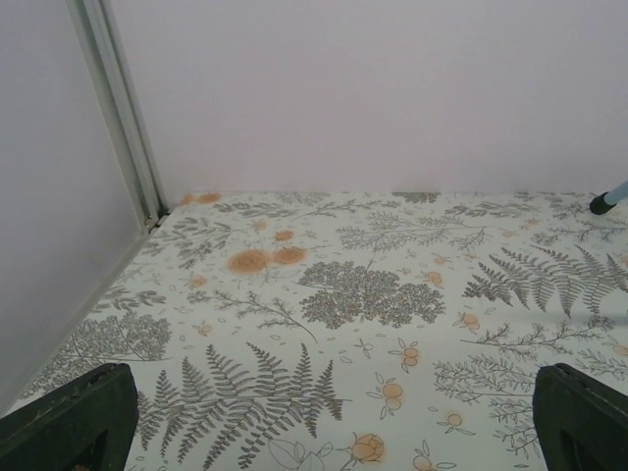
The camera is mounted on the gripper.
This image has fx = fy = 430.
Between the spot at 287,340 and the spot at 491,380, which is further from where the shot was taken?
the spot at 287,340
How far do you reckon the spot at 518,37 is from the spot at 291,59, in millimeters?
around 234 mm
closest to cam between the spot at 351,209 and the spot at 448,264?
the spot at 448,264
